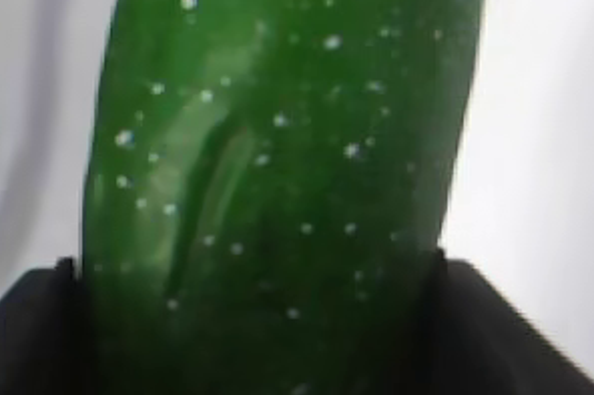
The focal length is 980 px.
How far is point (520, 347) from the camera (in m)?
0.095
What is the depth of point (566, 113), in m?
0.266
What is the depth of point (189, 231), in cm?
10.5
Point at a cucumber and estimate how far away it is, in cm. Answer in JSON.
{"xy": [293, 39], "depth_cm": 10.2}
